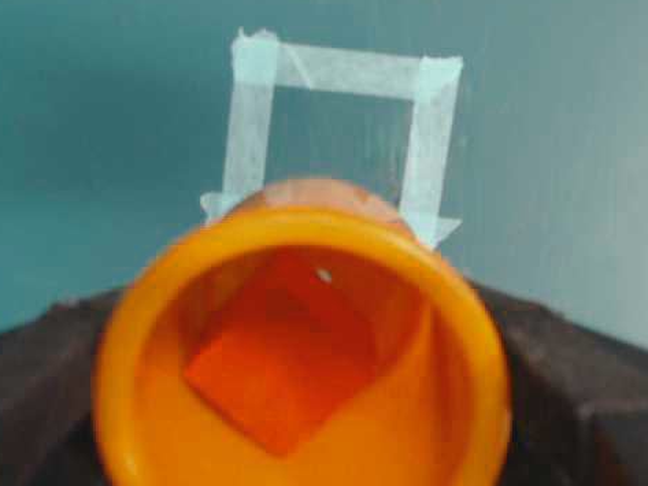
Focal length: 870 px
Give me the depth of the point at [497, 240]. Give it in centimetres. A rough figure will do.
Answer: I'd say 24 cm.
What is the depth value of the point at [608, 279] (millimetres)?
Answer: I'd say 245 mm.
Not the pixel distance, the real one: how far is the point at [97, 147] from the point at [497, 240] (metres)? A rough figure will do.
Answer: roughly 0.11 m
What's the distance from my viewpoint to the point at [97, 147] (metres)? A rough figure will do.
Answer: It's 0.23 m away.
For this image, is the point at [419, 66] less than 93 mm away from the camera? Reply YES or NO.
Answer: NO
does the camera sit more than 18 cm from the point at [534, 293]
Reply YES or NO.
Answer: YES
